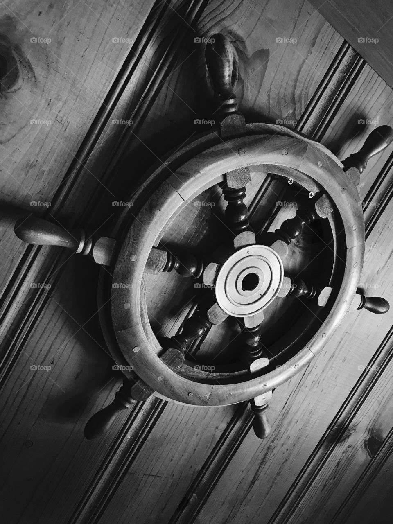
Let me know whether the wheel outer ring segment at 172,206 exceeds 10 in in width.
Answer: yep
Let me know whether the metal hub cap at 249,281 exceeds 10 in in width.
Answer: nope
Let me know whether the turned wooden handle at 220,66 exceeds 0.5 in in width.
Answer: yep
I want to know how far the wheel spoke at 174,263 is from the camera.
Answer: 80.4 cm
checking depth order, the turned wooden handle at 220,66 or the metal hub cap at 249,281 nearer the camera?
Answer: the turned wooden handle
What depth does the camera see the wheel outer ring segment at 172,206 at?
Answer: 76.2 cm
